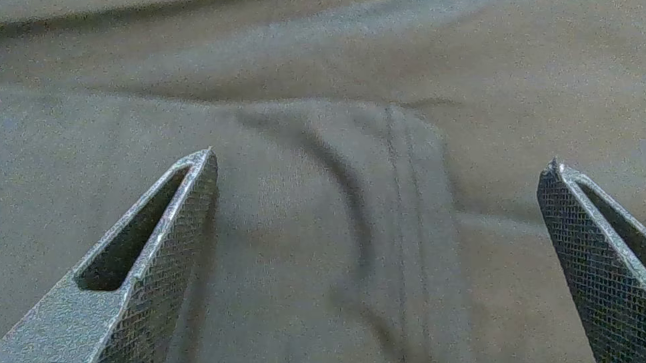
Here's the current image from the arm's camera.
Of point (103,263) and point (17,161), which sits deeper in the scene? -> point (17,161)
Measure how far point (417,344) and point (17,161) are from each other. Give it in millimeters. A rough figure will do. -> 147
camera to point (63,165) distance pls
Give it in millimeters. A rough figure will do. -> 146
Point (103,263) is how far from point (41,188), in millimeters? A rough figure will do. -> 76
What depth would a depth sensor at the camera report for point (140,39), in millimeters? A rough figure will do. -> 165
